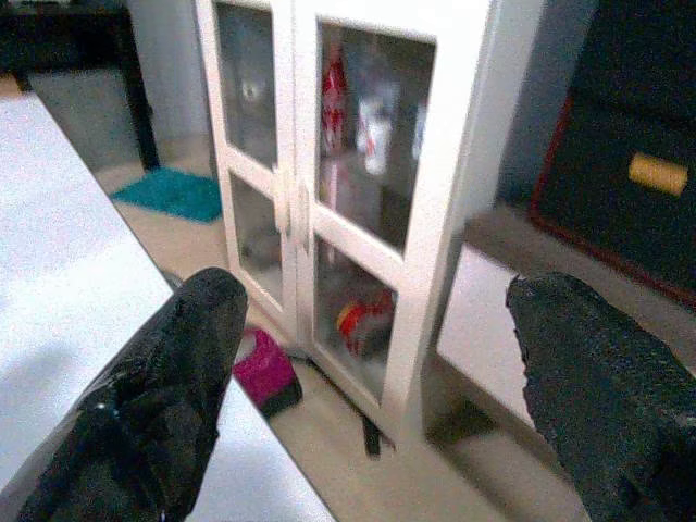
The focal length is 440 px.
Depth-wise, which is further back, the point at <454, 211> or the point at <595, 369>? -> My answer is the point at <454, 211>.
Depth-wise, which is further back, the point at <298, 22> or the point at <284, 464>? -> My answer is the point at <298, 22>.
Depth-wise, which is further back, the point at <474, 69> or the point at <140, 257>? -> My answer is the point at <474, 69>.
Distance of the point at <504, 57> from the lens? A rough figure will do. -> 50 centimetres.
Could you work out the distance between the point at <298, 22> and the point at <140, 257>? A rough figure will do. -> About 55 centimetres.
